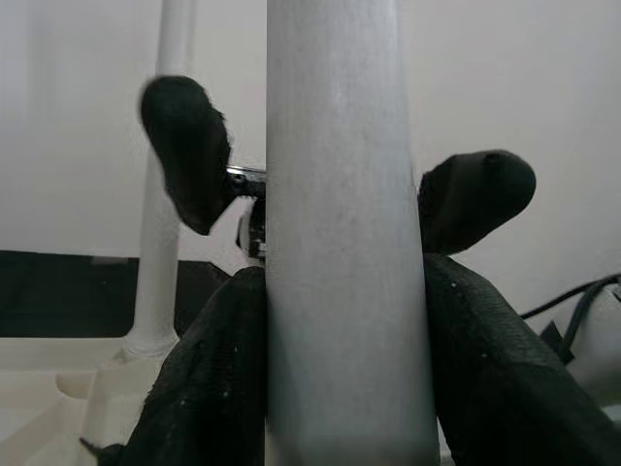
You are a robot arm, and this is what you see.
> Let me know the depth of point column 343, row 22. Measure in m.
Its depth is about 0.083 metres.
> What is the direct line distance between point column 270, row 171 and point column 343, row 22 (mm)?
It's about 35 millimetres.
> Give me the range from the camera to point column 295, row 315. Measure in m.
Somewhere near 0.075 metres.
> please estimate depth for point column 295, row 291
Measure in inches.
Its depth is about 3.0 inches.
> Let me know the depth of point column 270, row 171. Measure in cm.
It's 8.8 centimetres away.
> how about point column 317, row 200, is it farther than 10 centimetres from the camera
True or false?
false
